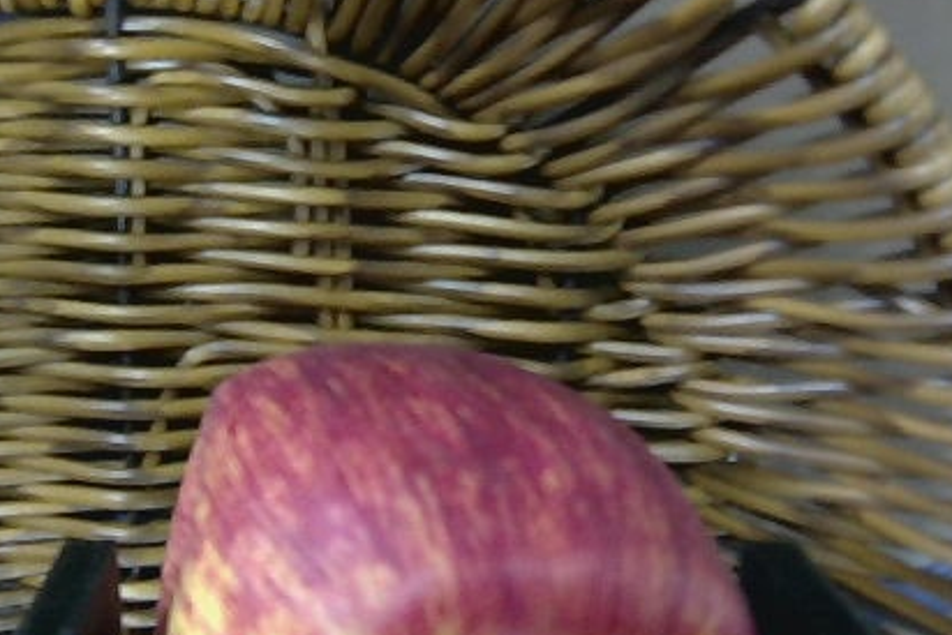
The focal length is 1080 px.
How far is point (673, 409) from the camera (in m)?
0.18
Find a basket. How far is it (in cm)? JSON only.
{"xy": [72, 42], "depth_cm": 16.5}
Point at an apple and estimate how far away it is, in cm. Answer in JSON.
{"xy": [442, 573], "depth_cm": 11.4}
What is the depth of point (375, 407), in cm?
12.9
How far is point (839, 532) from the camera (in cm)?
17.3
